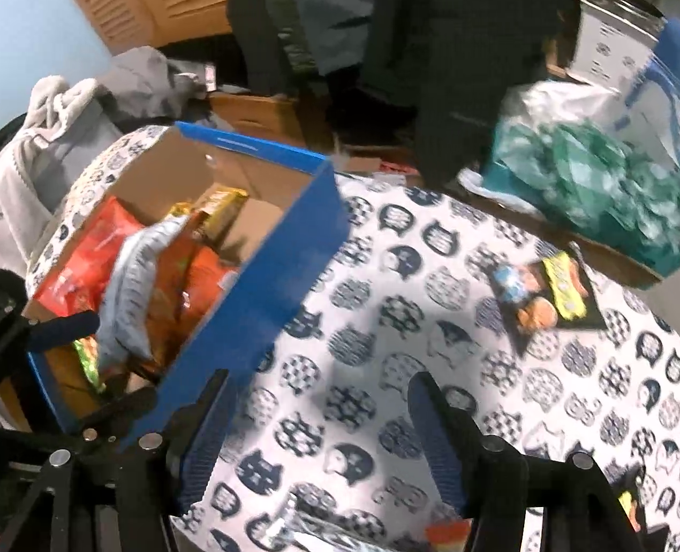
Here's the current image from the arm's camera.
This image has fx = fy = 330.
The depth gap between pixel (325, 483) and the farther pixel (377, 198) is 0.11 metres.
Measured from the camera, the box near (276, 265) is 0.24 metres away.
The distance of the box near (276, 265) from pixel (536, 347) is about 0.24 metres.
